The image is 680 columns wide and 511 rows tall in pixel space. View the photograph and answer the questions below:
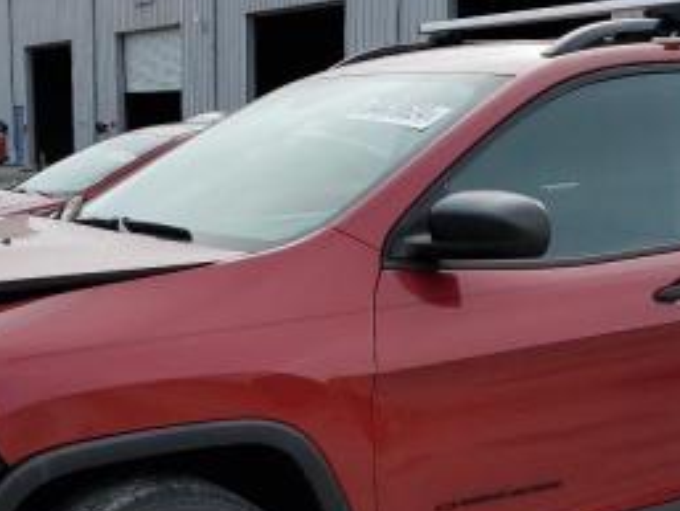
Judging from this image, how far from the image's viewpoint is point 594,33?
3.72 metres

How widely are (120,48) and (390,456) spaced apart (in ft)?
107

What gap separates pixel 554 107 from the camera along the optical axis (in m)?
3.50

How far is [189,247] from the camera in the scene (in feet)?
10.6

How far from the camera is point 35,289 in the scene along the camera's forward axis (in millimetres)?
2891

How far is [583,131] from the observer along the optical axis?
355 cm

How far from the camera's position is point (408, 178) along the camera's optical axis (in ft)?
10.6

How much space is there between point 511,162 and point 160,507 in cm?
129

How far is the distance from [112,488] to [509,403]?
98 centimetres

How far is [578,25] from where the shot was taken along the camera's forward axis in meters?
4.15

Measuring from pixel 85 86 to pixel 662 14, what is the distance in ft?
111

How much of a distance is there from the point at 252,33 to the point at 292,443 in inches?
1043

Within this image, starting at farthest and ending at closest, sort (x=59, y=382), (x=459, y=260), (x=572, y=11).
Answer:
(x=572, y=11) > (x=459, y=260) > (x=59, y=382)

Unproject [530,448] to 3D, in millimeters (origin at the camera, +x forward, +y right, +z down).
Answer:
(3224, 471, 476)

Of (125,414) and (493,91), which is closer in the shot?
(125,414)

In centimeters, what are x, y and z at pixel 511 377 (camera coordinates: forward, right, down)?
(317, 42, 29)

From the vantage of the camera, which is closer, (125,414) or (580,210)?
(125,414)

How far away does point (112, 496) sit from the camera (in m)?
2.77

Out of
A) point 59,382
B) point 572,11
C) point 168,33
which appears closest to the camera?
point 59,382

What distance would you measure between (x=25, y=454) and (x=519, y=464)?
4.01 ft

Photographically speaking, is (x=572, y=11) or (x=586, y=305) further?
(x=572, y=11)

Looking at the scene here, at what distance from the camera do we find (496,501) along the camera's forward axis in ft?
10.5

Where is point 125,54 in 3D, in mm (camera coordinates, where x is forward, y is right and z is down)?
(34658, -5494, -5120)
